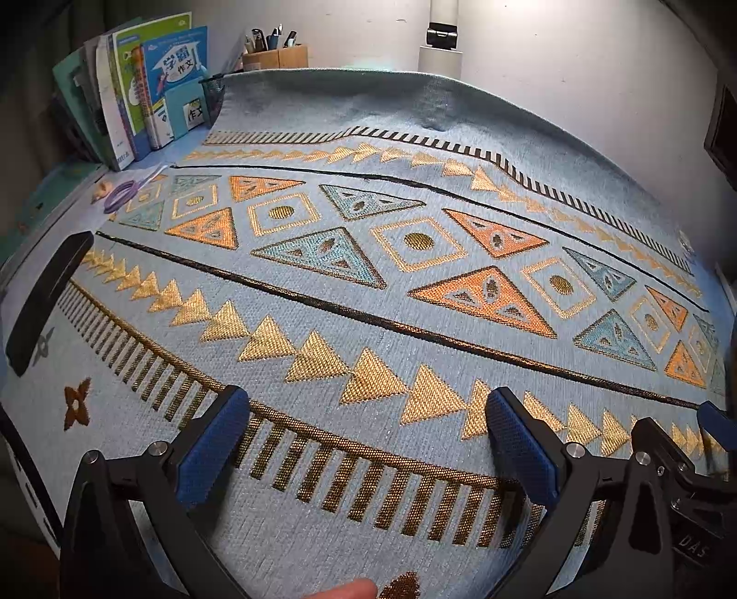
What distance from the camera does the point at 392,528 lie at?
0.272 feet

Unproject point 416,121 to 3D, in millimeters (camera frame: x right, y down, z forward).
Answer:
(56, -205, 260)

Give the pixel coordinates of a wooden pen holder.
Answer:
(273, 53)

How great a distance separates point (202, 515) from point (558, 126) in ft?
1.406

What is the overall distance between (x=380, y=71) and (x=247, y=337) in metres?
0.285

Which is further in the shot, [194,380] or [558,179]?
[558,179]

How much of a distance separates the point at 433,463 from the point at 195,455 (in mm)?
86

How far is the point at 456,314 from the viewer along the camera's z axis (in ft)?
0.462

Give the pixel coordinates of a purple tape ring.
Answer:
(120,194)

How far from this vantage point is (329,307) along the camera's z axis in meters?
0.143

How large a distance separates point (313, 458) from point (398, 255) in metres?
0.119

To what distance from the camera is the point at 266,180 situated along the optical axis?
224 millimetres

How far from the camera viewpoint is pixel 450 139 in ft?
0.805

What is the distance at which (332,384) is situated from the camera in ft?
0.392

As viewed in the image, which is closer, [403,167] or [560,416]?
[560,416]

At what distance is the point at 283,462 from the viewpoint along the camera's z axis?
0.098m

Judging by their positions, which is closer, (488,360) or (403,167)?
(488,360)

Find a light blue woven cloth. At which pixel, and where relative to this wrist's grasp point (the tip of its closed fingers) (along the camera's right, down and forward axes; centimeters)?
(368, 286), offset (0.2, -4.6, 2.1)

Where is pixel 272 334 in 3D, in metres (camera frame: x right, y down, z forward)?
(-0.046, 0.013, 0.134)

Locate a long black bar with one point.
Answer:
[46,300]

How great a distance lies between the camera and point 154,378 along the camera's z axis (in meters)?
0.116
